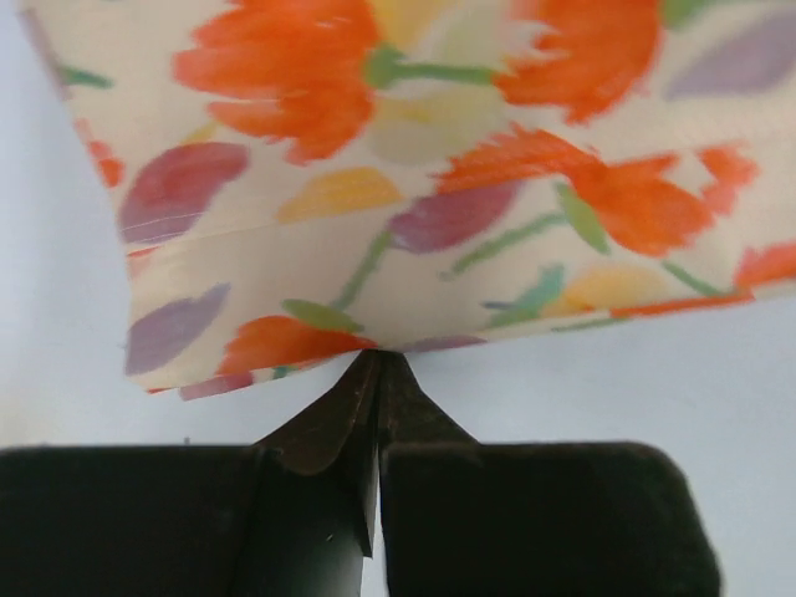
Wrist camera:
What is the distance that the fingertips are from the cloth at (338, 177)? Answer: Around 58 millimetres
